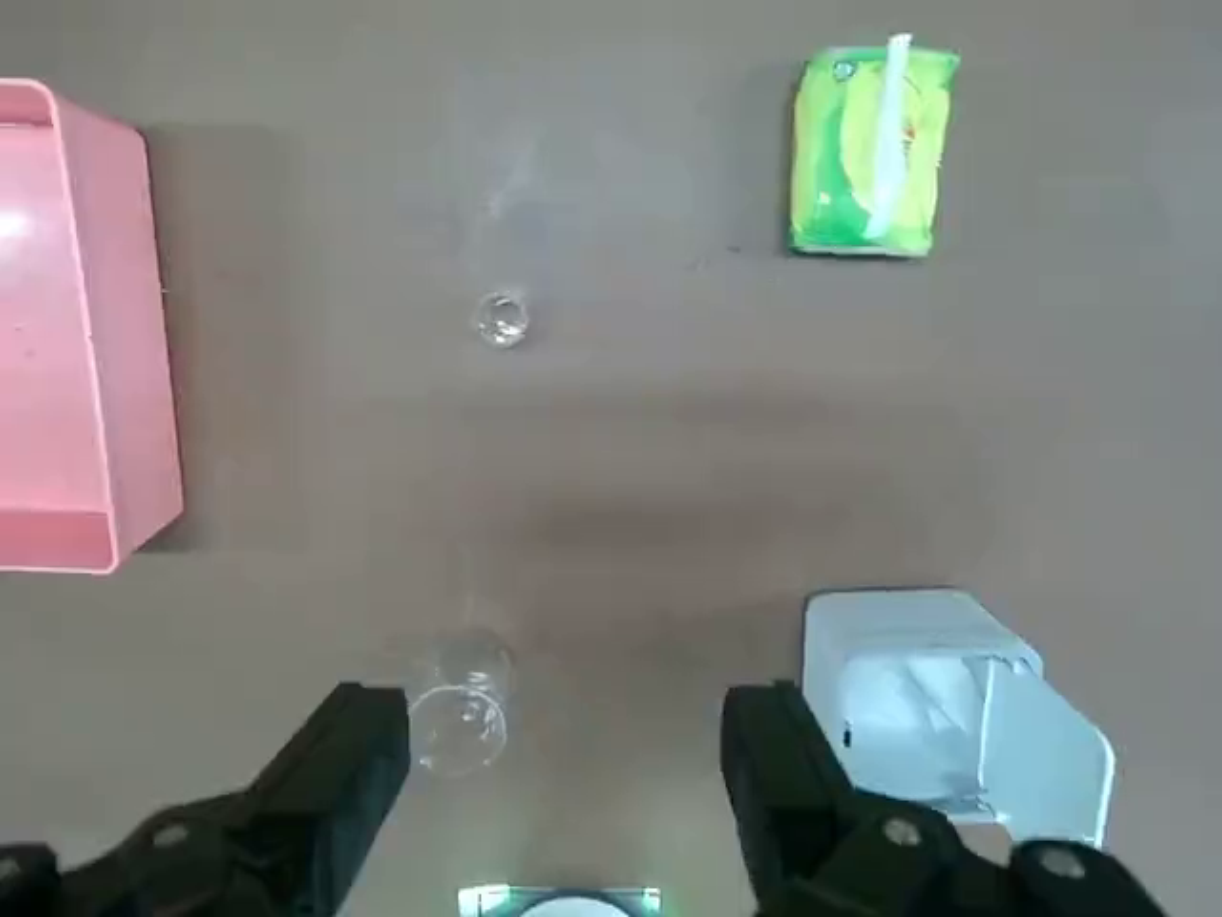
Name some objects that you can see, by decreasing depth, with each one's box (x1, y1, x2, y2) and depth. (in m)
clear glass cup: [409, 629, 514, 778], 0.666 m
green and white object: [802, 588, 1115, 846], 0.628 m
pink plastic bin: [0, 80, 181, 573], 0.605 m
green and white object: [790, 34, 959, 258], 0.478 m

